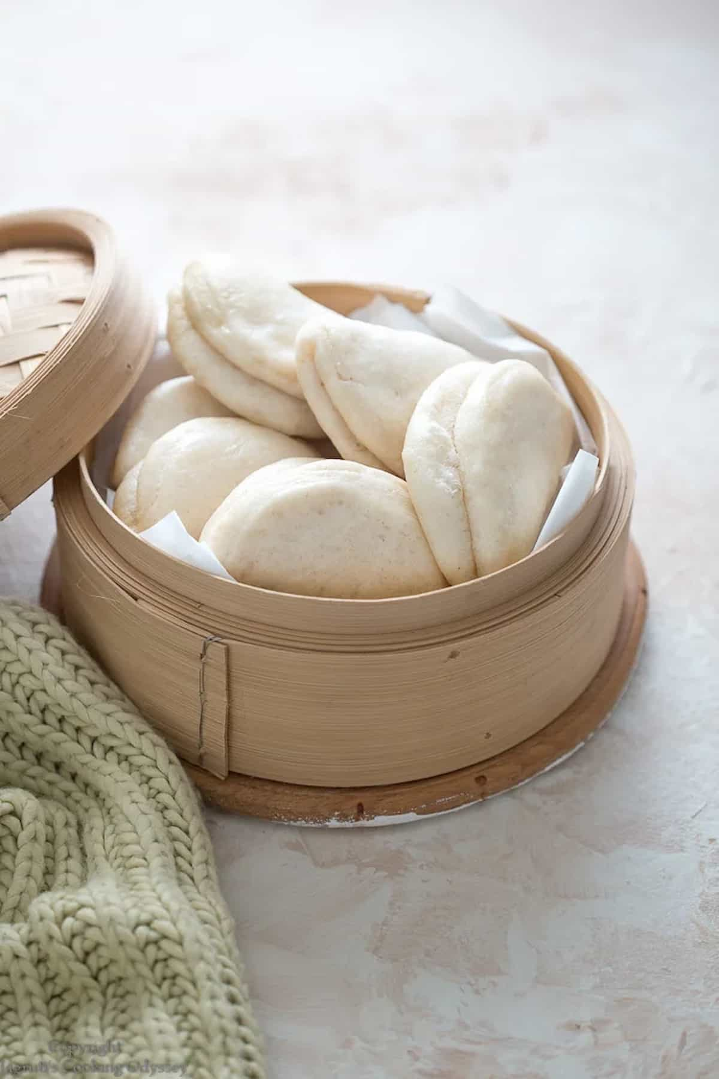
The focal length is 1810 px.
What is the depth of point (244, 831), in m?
0.68
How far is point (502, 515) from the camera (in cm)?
65.9
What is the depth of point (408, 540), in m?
0.66
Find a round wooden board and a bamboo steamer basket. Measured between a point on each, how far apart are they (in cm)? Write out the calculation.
Round wooden board: pixel (450, 781), depth ≈ 68.0 cm
Bamboo steamer basket: pixel (365, 658), depth ≈ 63.3 cm
Gap in the image plane ≈ 5.9 cm
Depth gap = 68.0 − 63.3 = 4.7 cm
Straight-line distance = √(gap in the image plane² + depth gap²) = √(5.9² + 4.7²) = 7.5 cm
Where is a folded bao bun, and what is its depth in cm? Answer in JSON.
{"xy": [325, 533], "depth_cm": 65.2}
